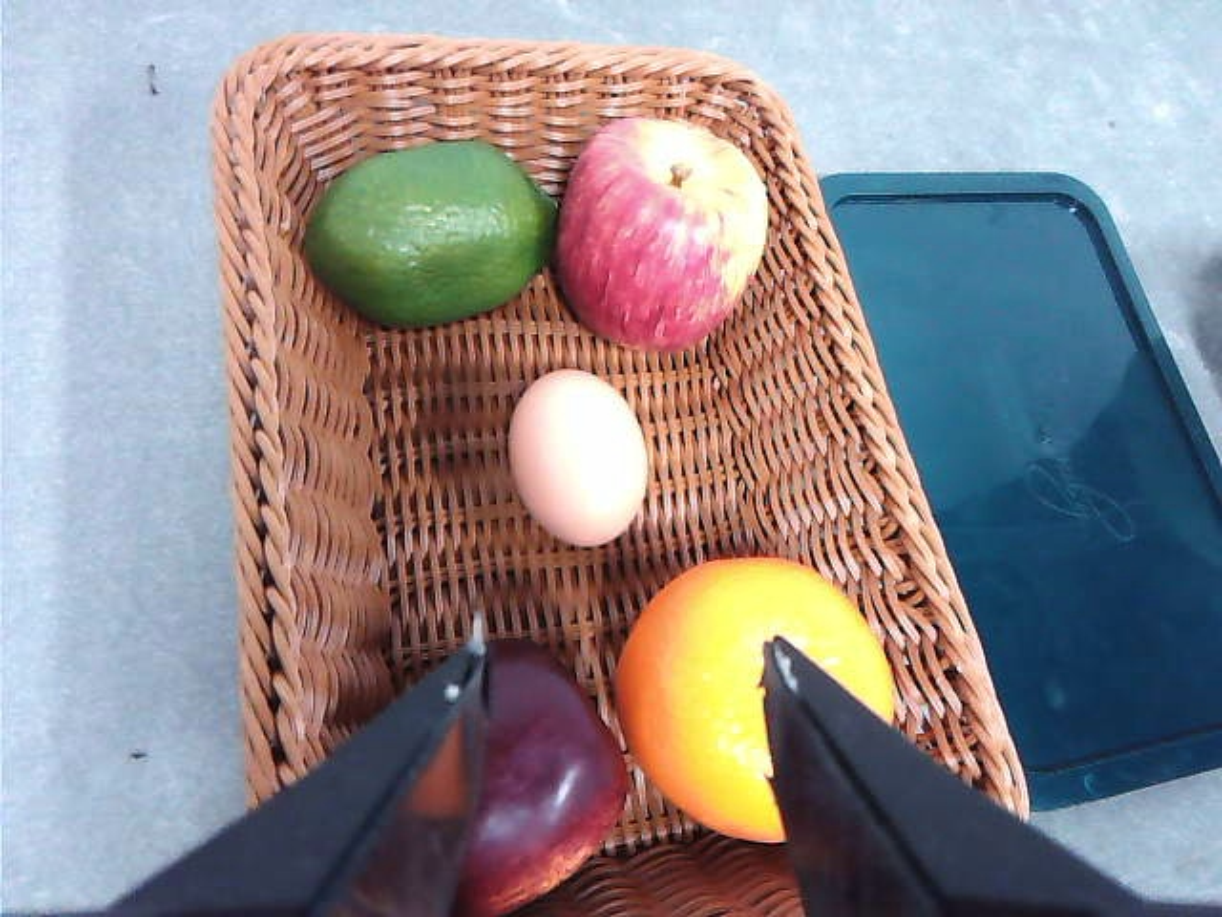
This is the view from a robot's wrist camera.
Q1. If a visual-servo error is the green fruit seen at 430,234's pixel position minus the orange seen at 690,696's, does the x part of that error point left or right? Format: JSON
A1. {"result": "left"}

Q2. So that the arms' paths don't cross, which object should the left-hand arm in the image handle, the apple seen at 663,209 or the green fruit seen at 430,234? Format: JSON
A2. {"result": "the green fruit"}

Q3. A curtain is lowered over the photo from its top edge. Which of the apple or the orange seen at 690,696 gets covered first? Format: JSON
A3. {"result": "the apple"}

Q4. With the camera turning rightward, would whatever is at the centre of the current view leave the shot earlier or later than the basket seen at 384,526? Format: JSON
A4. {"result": "later"}

